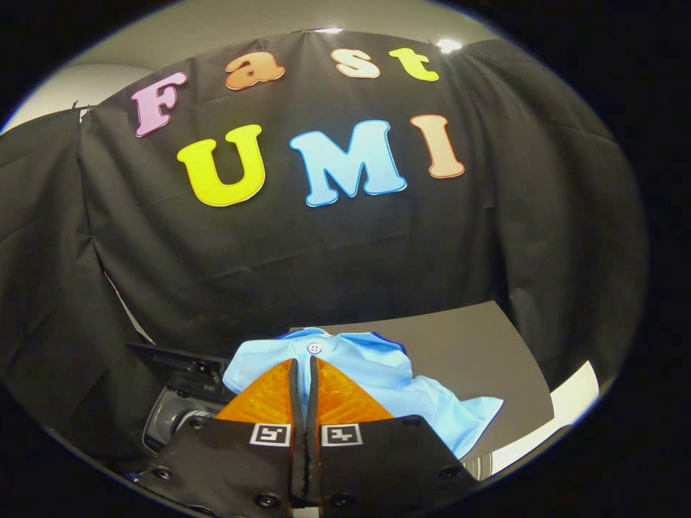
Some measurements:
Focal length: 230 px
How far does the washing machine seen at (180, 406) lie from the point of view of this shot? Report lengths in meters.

0.357 m

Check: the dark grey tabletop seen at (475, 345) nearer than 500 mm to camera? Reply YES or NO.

YES

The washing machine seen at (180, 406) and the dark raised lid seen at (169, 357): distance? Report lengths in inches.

9.8 in

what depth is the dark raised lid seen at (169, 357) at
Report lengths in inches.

12.1 in

